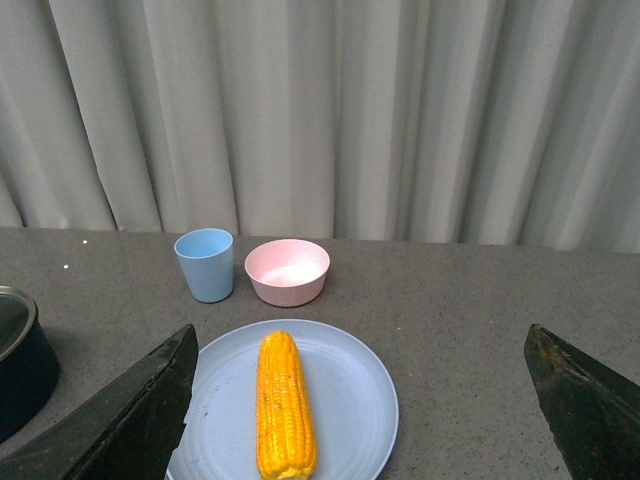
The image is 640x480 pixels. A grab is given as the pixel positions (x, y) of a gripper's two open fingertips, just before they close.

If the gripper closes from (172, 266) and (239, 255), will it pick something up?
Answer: Yes

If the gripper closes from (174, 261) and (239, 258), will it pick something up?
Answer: Yes

